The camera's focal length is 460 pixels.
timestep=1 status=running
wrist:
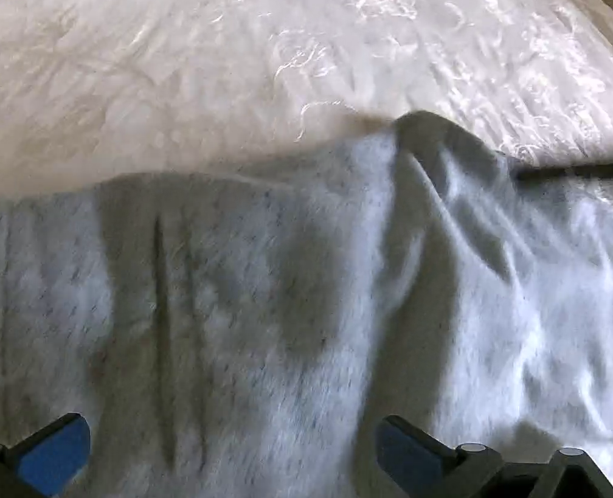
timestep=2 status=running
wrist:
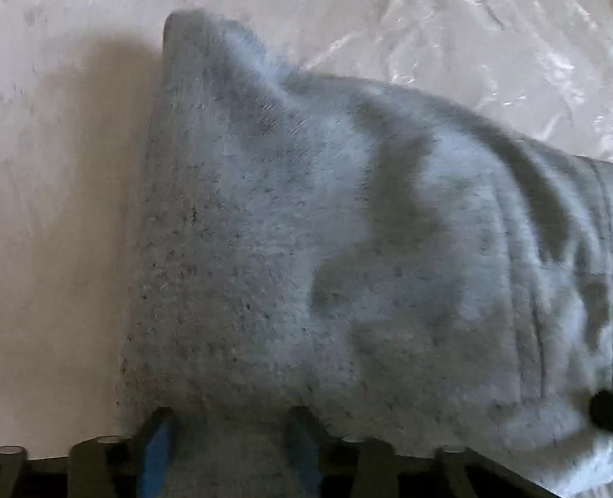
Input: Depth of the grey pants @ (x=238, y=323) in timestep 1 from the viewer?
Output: Approximately 7.7 inches
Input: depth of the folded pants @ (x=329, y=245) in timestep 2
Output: Approximately 6.9 inches
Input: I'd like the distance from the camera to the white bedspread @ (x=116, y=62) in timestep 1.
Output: Approximately 10.7 inches
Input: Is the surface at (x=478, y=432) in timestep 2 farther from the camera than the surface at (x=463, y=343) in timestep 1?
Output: Nope
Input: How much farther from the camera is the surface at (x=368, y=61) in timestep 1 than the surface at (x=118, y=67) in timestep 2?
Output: 4.4 inches
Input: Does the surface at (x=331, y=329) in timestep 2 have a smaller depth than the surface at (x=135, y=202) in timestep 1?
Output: Yep
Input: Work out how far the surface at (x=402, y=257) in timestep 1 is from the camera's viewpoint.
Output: Approximately 9.4 inches
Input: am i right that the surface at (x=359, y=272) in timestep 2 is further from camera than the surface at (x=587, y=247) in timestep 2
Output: Nope
